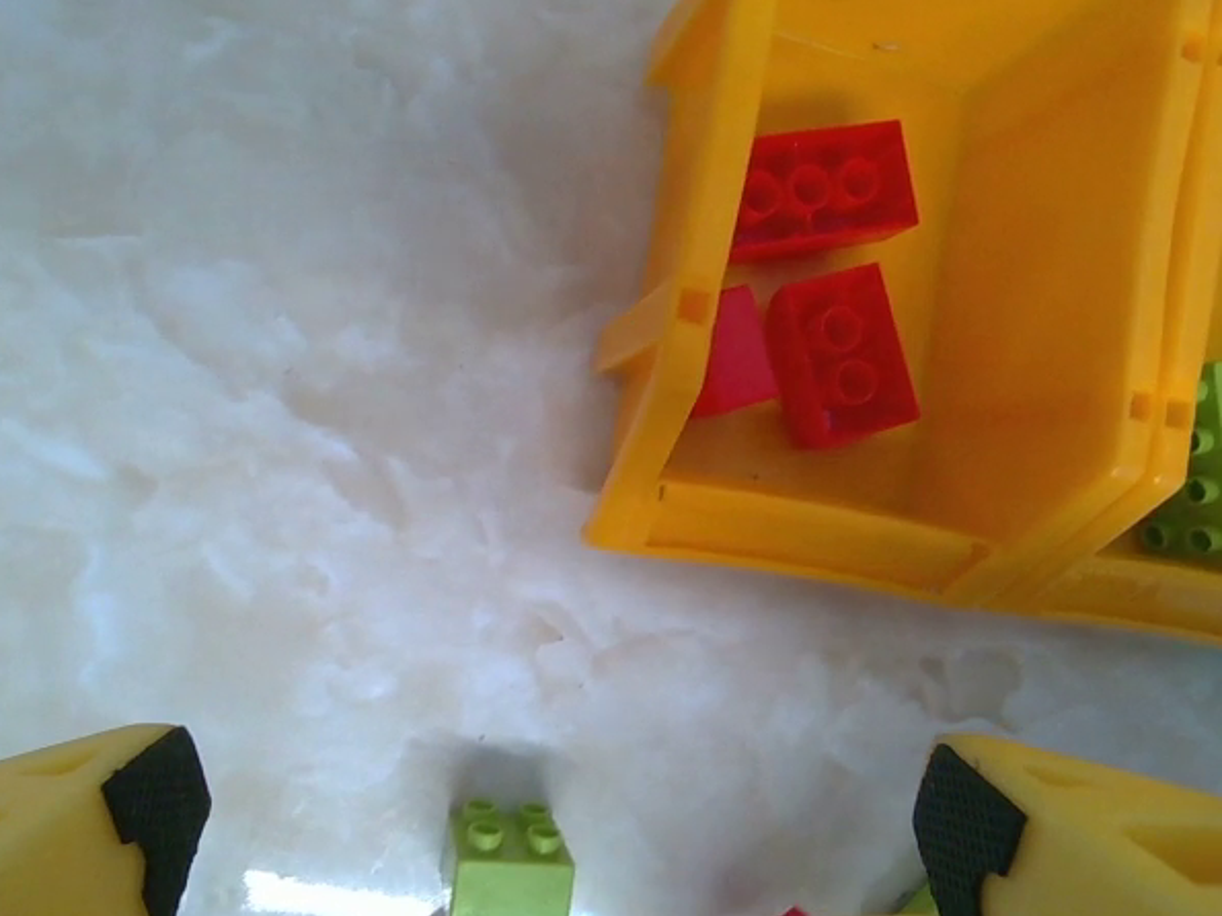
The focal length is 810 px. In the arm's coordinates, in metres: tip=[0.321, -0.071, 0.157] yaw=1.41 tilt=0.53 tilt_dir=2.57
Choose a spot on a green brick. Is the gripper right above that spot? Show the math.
Green brick: at (508, 859)
Where the gripper would land: (442, 606)
Offset right in the image ≈ 0.015 m
Offset up in the image ≈ -0.062 m
Image right, in the arm's axes = (cos(yaw), sin(yaw)) = (cos(1.41), sin(1.41)) = (0.160, 0.987)
Image up, in the arm's axes = (-sin(yaw), cos(yaw)) = (-0.987, 0.160)
Move = offset right × image right + offset up × image up = 0.015 × (0.160, 0.987) + (-0.062) × (-0.987, 0.160) = (0.064, 0.005) m
New position = tip + move = (0.321, -0.071) + (0.064, 0.005) = (0.385, -0.066) m
Distance to move = √(0.064² + 0.005²) = 0.064 m
Lined up (within 0.02 m)? 0.064 ≥ 0.02, so no
